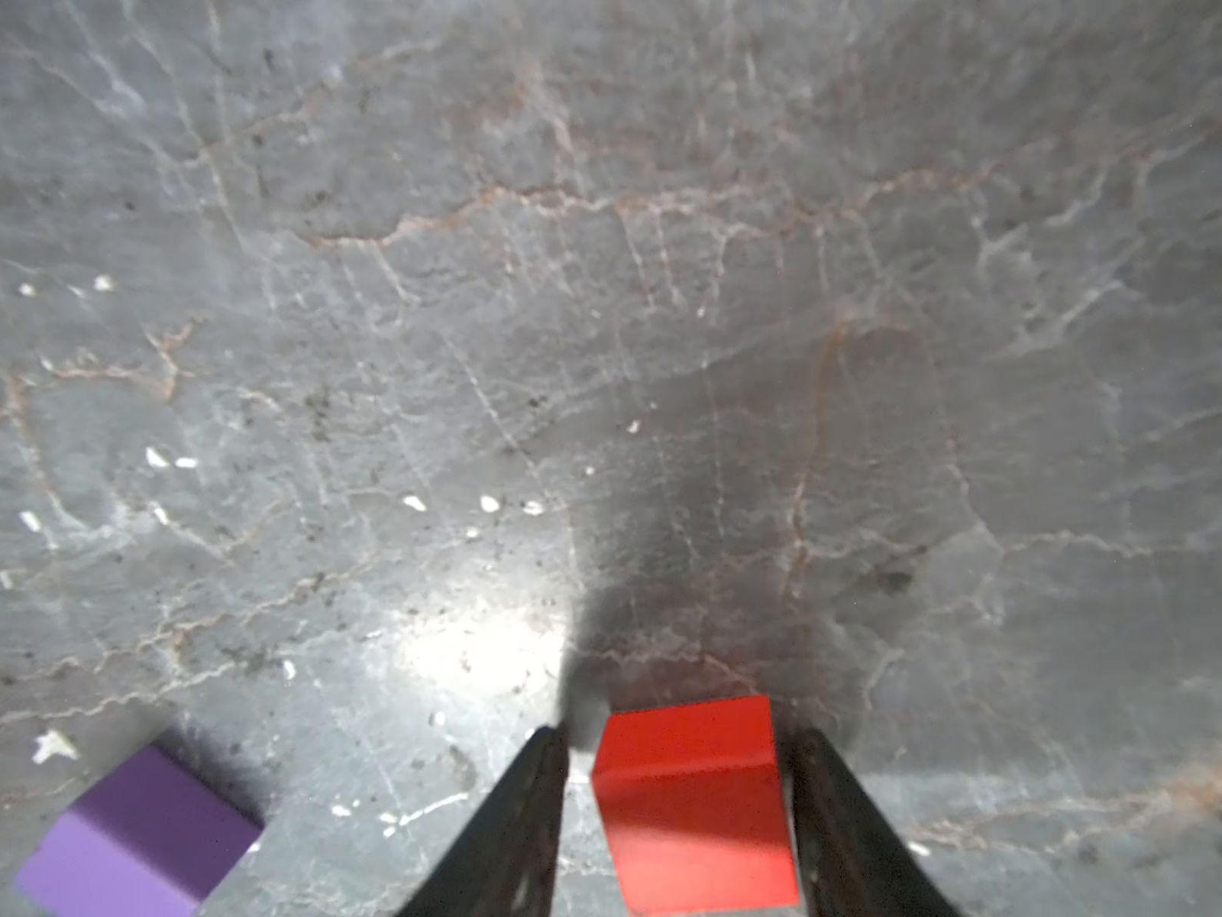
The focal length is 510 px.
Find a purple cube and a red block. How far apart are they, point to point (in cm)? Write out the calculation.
Purple cube: pixel (148, 842), depth ≈ 9.8 cm
Red block: pixel (688, 781), depth ≈ 8.3 cm
Difference in the image plane ≈ 10.5 cm
Depth difference = 9.8 − 8.3 = 1.5 cm
Total distance = √(difference in the image plane² + depth difference²) = √(10.5² + 1.5²) = 10.6 cm
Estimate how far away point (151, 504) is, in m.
0.093
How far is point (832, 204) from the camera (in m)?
0.072
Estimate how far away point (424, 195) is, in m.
0.076
